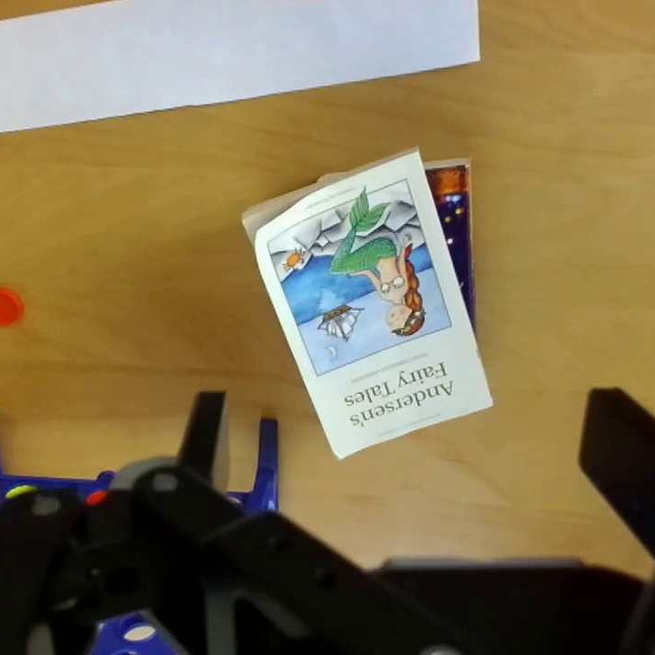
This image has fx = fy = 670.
How far into the scene is the top book at pixel (371,305), counting from the camera? Roughly is fine.
That's 0.47 m.
Find the true width of the top book at pixel (371,305). Roughly is fine.
I'd say 0.13 m.
